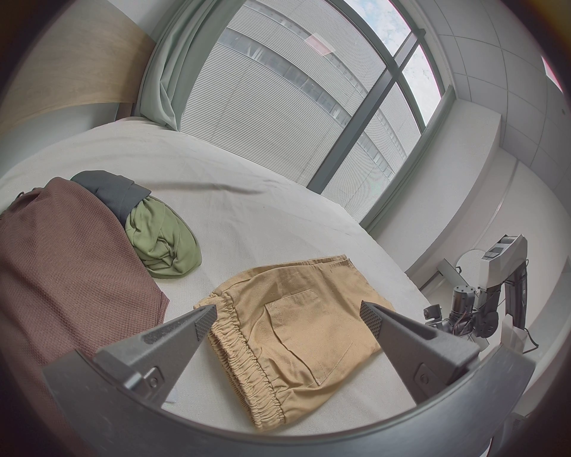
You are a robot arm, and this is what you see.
Q: How much extra depth does the spot at pixel <215, 103> have over the spot at pixel <372, 357> (centimeters)? Reply in plain English.
A: The spot at pixel <215, 103> is 55 centimeters farther back.
Q: Check which of the spot at pixel <224, 331> and the spot at pixel <303, 273> is farther from the camera. Reply in plain English.
A: The spot at pixel <303, 273> is farther.
Q: how far away is the spot at pixel <224, 331> from the spot at pixel <220, 320>
In centimeters, please. Reply in plain English.
A: Around 1 centimeter.
Q: From where this photo was taken, how far away is the spot at pixel <220, 320> (centimeters)? Reply in plain English.
A: It's 13 centimeters away.
Q: Find the distance between the spot at pixel <303, 273> and the spot at pixel <280, 361>. In centimeters, please. Reply in plain English.
A: Close to 17 centimeters.
Q: Estimate how far from the lens the spot at pixel <300, 359> is. In centimeters, please. Reply in plain English.
A: The spot at pixel <300, 359> sits about 14 centimeters away.
Q: Report the depth value at the spot at pixel <280, 361>. In centimeters, please. Reply in plain English.
A: 13 centimeters or so.
